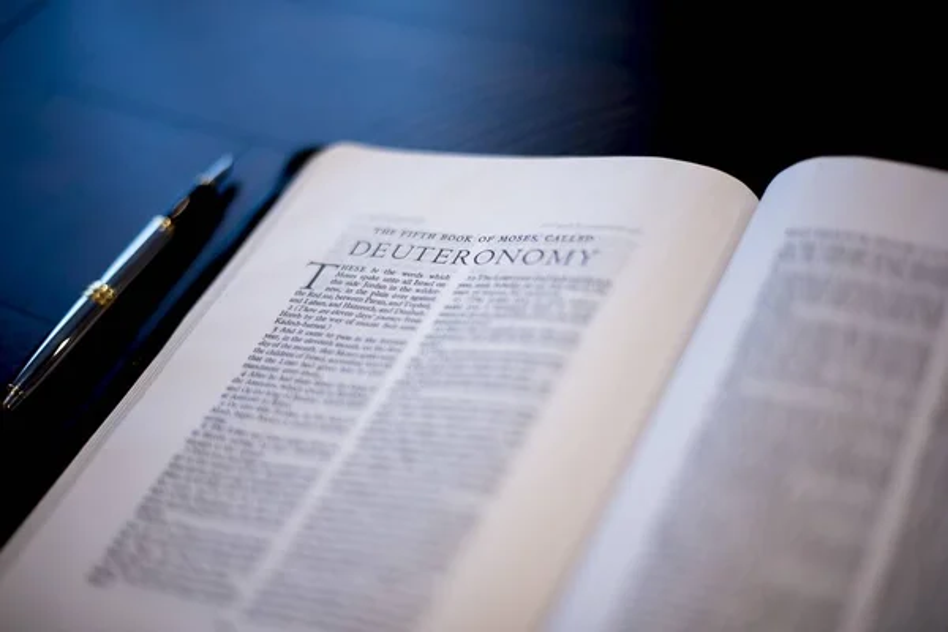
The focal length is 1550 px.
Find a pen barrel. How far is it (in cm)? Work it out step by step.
Position in the image: (138, 255)
Edges: (87, 293), (185, 199)
Size in the image = sqrt((185 - 87)**2 + (293 - 199)**2) = 136 px
True size ~ 5.2 cm
Depth = focal length * true size / size in the image = 1550 * 5.2 / 136 = 59.3 cm
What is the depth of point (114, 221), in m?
0.621
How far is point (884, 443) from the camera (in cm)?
49.8
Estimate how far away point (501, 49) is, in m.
0.664
